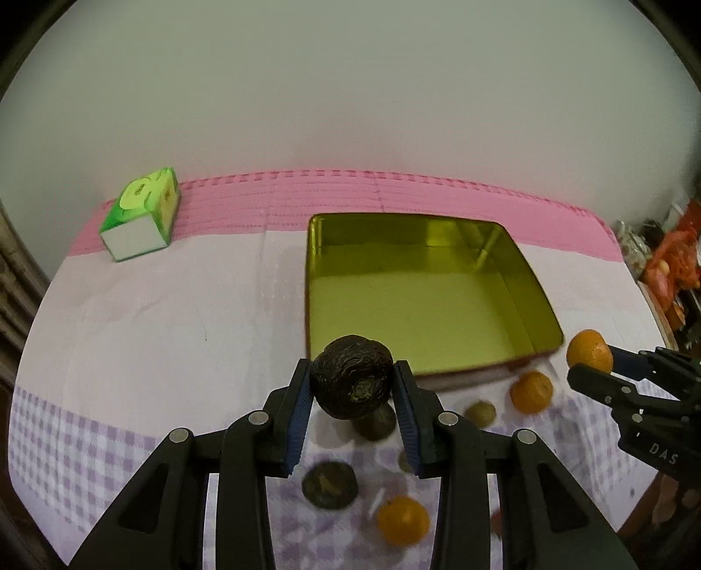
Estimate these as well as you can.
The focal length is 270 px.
Query: Check whether the point at (151,178) lies at a greater depth than the dark wrinkled fruit at (350,376).
A. No B. Yes
Result: B. Yes
Query: Checking: how far is the dark wrinkled fruit at (350,376) from the point at (544,407)?
A. 20.2 centimeters B. 13.8 centimeters
Result: A. 20.2 centimeters
Query: Find the distance between the point at (484,340) and the camera.
A. 55.1 centimeters B. 24.7 centimeters C. 36.9 centimeters D. 16.5 centimeters
Result: B. 24.7 centimeters
Query: Find the depth of the point at (544,407).
A. 12.3 centimeters B. 18.2 centimeters
Result: B. 18.2 centimeters
Query: Give the range difference of the point at (166,238) relative to the point at (273,399).
A. 13.7 centimeters B. 19.7 centimeters C. 9.5 centimeters D. 28.5 centimeters
Result: B. 19.7 centimeters
Query: Tell me which of the point at (444,426) and the point at (203,231) sits nearer to the lens.
A. the point at (444,426) B. the point at (203,231)
Result: A. the point at (444,426)
Query: Judging from the image, how far is the point at (273,399) from the point at (203,231)?
A. 18.0 centimeters B. 30.5 centimeters
Result: B. 30.5 centimeters
